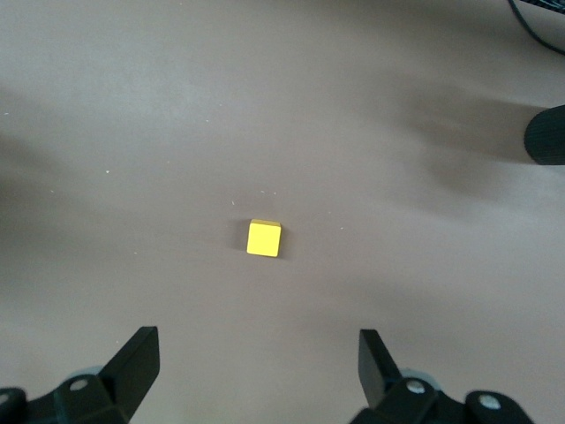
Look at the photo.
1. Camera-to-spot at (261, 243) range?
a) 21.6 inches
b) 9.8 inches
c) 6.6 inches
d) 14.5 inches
a) 21.6 inches
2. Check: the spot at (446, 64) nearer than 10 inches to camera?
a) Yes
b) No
b) No
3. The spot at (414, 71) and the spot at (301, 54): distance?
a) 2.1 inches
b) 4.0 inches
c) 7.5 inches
c) 7.5 inches
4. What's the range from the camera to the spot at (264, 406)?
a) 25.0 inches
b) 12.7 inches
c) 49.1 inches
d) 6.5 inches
a) 25.0 inches
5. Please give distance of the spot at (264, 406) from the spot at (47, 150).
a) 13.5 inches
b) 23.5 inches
b) 23.5 inches
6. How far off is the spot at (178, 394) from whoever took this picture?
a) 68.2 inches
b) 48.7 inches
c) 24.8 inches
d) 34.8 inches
c) 24.8 inches
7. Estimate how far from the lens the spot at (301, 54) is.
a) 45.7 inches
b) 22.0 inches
b) 22.0 inches
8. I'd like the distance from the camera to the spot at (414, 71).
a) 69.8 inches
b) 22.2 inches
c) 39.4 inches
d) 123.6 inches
b) 22.2 inches
